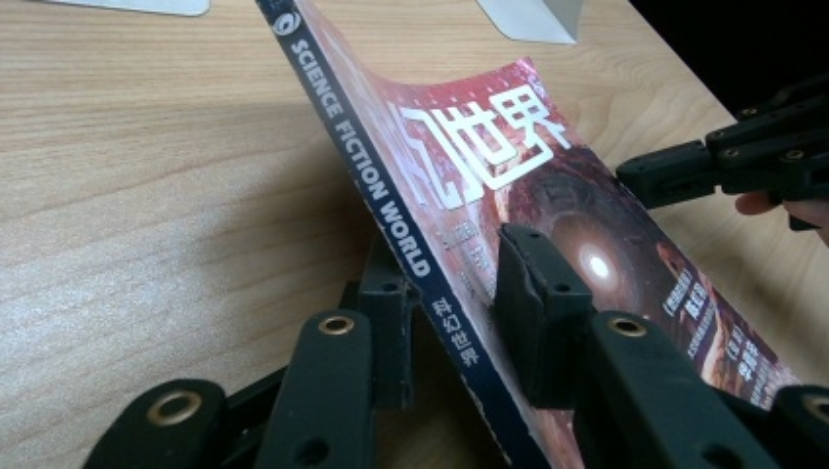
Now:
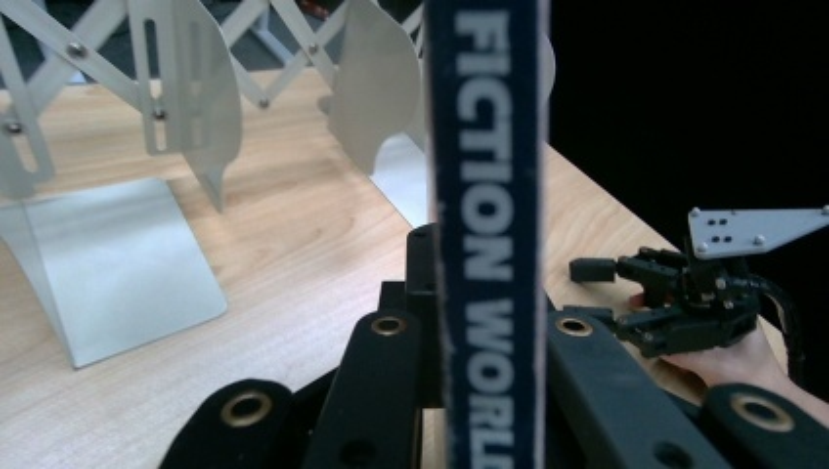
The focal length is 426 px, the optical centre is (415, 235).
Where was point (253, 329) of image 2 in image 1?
[253, 56]
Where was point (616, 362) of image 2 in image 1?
on the gripper
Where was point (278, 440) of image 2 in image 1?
on the gripper
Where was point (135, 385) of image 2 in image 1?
out of view
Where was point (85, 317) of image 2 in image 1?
out of view
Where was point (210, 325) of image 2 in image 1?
[172, 22]
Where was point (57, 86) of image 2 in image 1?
out of view
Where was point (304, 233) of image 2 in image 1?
out of view
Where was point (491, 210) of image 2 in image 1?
moved
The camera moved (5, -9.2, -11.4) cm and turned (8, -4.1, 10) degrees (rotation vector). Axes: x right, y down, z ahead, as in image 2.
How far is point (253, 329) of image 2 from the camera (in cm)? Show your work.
In image 1: (253, 56)
Lens distortion: small
With the camera's turn undone = (253, 56) rotated by (-8, 4.1, -10) degrees = (271, 151)
Parallax in y = 151 - 329 = -178 px
Pixels from centre = 151 - 235 = -84 px
Depth = (focal length * move down - pixels from centre * move ahead) / parallax = (426 * (-9.2) - (-84) * (-11.4)) / (-178) = (-3919.2 - 957.6) / (-178) = -4876.8 / (-178) = 27.4 cm
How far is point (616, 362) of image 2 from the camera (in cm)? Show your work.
In image 1: it moves with the camera, so can't triangulate
Depth by eye ≈ 6.5 cm
